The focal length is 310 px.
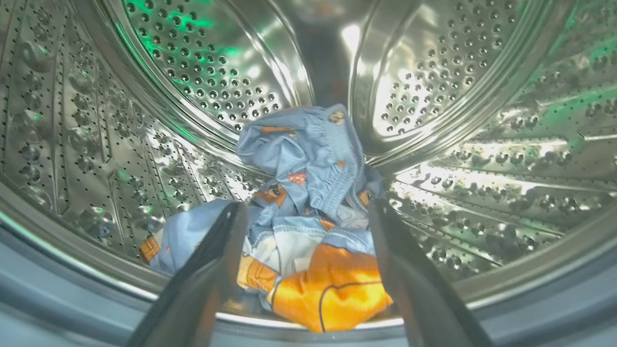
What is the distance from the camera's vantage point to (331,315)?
0.154 meters

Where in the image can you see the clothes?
[303, 186]

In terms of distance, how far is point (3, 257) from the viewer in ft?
0.432

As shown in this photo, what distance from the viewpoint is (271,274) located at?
0.171 meters

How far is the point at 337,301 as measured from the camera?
15.4 cm

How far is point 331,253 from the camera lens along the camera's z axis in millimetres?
171

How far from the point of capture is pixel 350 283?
15.7cm
